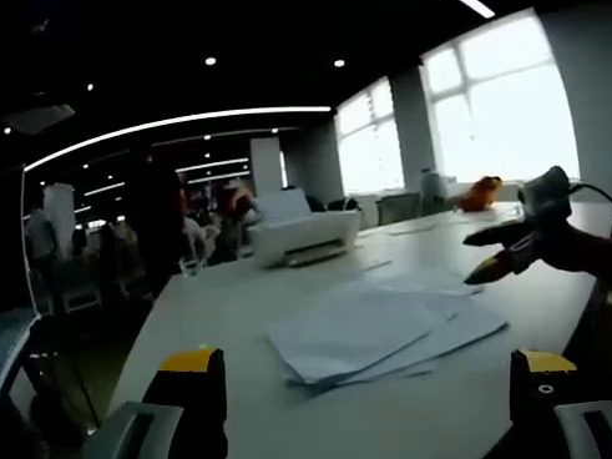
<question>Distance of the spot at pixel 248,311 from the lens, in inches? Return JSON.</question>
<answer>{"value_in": 22.6}</answer>
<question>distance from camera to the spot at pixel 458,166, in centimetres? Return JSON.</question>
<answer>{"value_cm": 251.2}</answer>
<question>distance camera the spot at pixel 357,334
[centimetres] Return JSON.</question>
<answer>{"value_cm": 38.9}</answer>
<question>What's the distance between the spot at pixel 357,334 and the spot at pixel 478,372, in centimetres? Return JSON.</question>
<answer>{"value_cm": 20.1}</answer>
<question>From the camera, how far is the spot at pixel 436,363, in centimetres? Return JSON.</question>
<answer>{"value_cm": 26.9}</answer>
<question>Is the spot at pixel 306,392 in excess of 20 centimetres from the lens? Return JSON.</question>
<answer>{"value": true}</answer>
